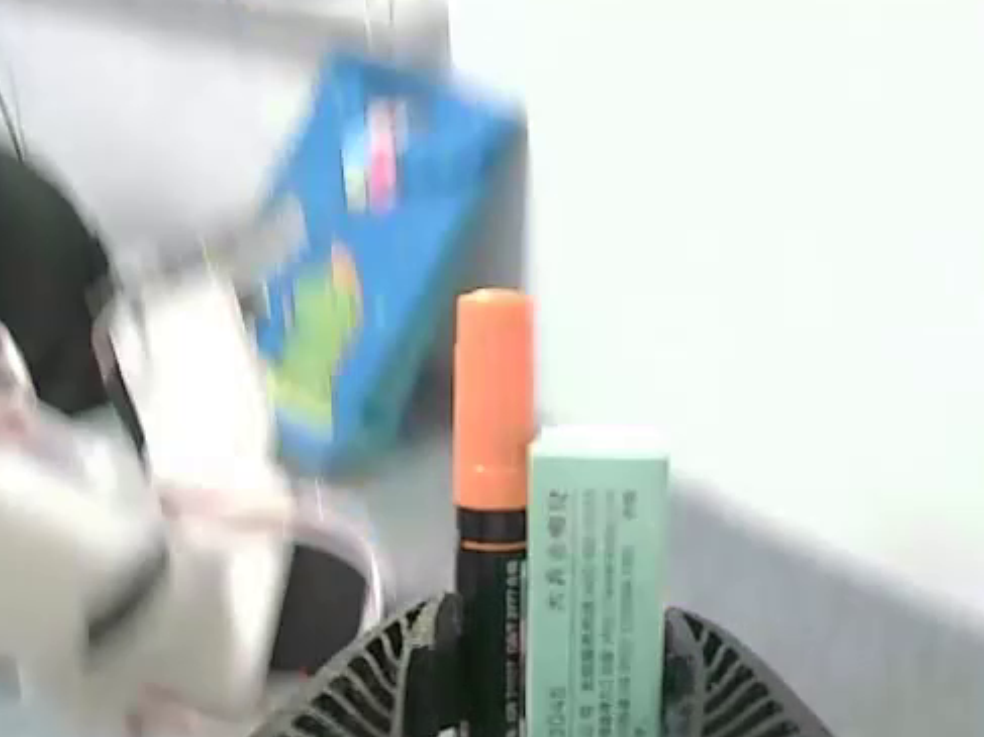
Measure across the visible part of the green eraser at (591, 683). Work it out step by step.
Real size ≈ 1.7 cm
Edge pixels: (527, 682), (658, 685)
Apparent size = √((658 - 527)² + (685 - 682)²) = 131 px
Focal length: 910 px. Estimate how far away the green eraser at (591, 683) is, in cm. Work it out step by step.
Depth = focal length · real size / apparent size = 910 · 1.7 / 131 = 11.8 cm
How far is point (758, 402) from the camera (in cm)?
58.4
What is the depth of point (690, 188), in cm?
56.2
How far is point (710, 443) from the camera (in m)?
0.619
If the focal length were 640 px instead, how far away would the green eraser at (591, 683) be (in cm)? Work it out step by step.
Depth = focal length · real size / apparent size = 640 · 1.7 / 131 = 8.3 cm
